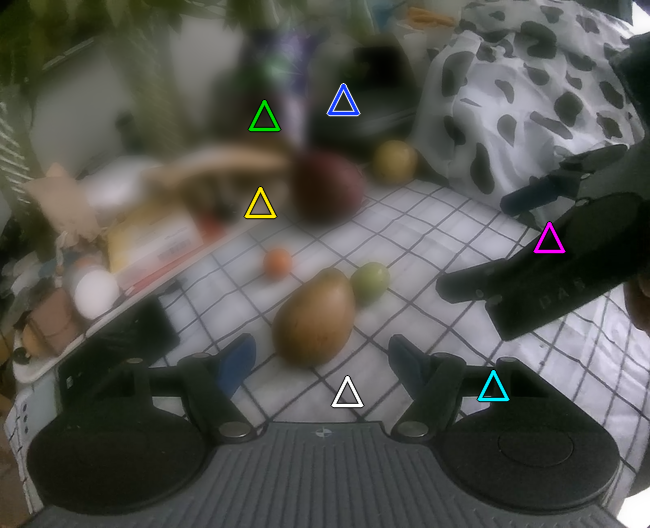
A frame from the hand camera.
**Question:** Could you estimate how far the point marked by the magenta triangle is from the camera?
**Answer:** roughly 4.2 inches

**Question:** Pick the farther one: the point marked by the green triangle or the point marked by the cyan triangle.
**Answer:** the point marked by the green triangle

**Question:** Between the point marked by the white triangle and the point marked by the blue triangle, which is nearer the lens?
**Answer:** the point marked by the white triangle

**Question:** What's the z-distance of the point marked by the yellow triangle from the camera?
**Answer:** roughly 14.2 inches

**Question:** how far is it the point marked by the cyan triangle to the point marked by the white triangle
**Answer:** roughly 5.0 inches

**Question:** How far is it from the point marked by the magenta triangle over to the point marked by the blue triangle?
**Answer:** roughly 16.4 inches

